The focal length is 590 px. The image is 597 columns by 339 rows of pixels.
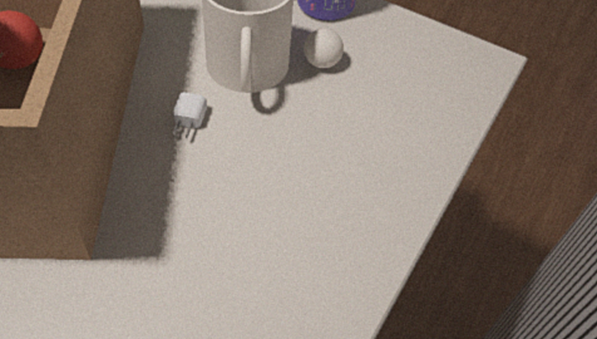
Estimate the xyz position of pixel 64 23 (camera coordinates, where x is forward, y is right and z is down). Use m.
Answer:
(0.410, -0.169, -0.105)

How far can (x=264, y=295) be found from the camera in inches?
19.00

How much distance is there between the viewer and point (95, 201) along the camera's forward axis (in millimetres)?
495

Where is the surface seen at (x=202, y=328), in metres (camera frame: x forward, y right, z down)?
(0.463, -0.075, 0.121)

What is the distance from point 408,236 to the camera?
52.5 cm

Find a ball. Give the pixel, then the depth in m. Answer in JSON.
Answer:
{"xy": [324, 48], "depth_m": 0.611}

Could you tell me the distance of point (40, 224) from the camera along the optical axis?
44.2cm

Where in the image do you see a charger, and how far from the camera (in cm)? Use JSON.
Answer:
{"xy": [188, 112], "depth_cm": 56.5}

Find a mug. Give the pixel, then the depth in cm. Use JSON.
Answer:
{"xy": [236, 28], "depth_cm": 54.5}

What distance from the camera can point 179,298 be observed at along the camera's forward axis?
0.476m

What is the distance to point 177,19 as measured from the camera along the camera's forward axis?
0.677 meters

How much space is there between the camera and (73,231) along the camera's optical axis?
0.452 metres

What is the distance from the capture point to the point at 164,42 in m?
0.652
